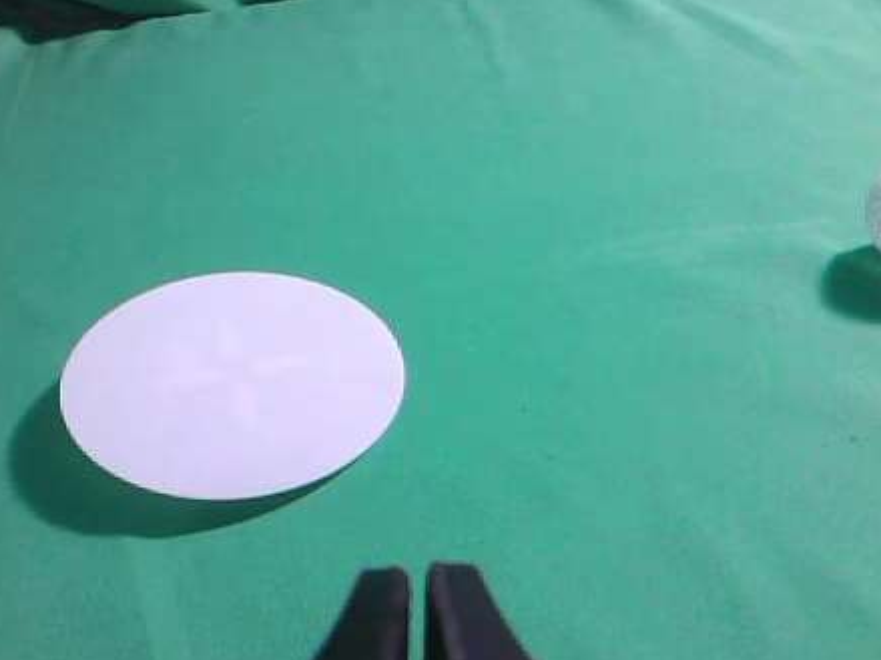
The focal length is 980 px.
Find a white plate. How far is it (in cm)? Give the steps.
Location: (239, 384)
Endpoints: (61, 386), (404, 386)
Size in pixels = 404 - 61 = 343 px
Physical size ~ 9.7 cm
Distance = focal length * physical size / size in pixels = 980 * 9.7 / 343 = 27.7 cm
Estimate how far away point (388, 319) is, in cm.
30.7
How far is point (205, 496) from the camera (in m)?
0.249
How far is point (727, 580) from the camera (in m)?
0.229
